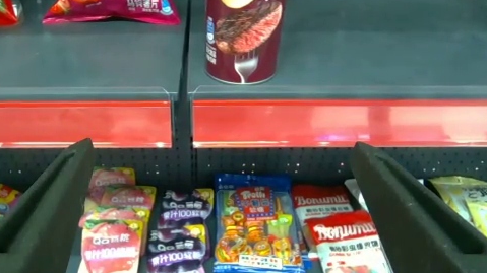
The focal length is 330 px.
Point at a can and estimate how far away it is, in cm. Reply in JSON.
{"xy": [244, 0], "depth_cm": 23.8}
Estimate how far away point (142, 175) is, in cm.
73.2
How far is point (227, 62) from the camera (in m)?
0.275
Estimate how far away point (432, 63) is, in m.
0.305
